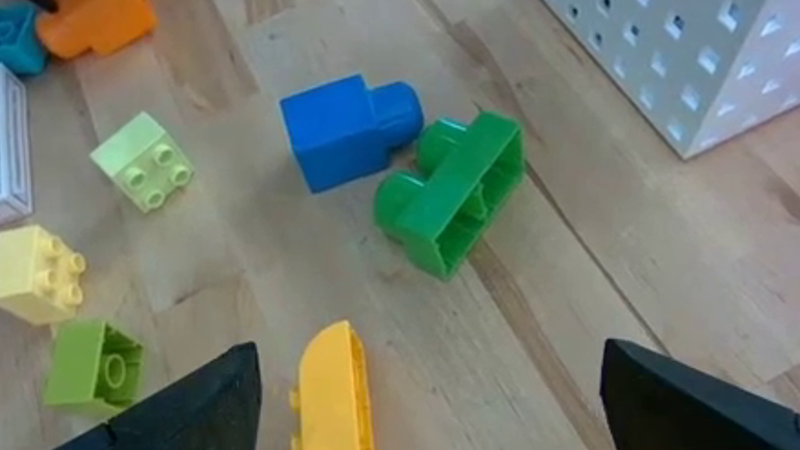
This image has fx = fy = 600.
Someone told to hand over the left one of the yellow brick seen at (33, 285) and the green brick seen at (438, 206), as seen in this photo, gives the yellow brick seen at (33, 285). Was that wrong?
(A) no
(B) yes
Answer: A
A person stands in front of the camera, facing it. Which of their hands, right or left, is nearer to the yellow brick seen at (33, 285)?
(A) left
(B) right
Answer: B
